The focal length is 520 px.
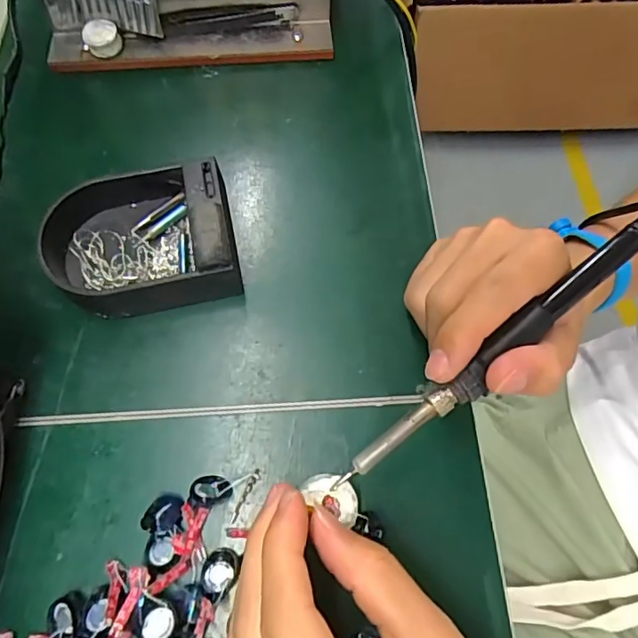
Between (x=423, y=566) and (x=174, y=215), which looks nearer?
(x=423, y=566)

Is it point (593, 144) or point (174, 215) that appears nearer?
point (174, 215)

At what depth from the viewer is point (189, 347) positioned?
28.9cm

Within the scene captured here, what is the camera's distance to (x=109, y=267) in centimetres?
29.1

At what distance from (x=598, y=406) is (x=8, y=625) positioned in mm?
403

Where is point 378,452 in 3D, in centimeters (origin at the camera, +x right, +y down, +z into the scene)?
(2.6, 5.7, 23.4)

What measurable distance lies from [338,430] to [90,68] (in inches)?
11.70

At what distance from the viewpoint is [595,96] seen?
1126mm

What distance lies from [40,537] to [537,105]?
1.24 metres

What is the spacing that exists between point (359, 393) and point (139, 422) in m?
0.11

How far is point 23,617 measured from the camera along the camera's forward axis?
0.813 ft

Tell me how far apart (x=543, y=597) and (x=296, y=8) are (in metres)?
0.44

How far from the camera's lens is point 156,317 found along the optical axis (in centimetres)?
29.4

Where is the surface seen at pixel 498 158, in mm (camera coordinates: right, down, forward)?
(440, -394, 1222)

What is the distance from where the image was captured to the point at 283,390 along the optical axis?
0.28 meters

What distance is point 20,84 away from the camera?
13.81 inches

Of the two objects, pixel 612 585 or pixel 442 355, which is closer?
pixel 442 355

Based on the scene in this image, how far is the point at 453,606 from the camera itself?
25.4cm

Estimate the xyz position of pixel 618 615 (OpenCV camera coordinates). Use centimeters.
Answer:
(19.5, 19.0, 35.9)

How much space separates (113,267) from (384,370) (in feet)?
0.53

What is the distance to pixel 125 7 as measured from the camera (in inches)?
12.84

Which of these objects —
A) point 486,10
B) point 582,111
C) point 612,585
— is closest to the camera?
point 612,585

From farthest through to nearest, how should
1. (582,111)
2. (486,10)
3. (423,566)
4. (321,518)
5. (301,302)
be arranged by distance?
(582,111)
(486,10)
(301,302)
(423,566)
(321,518)
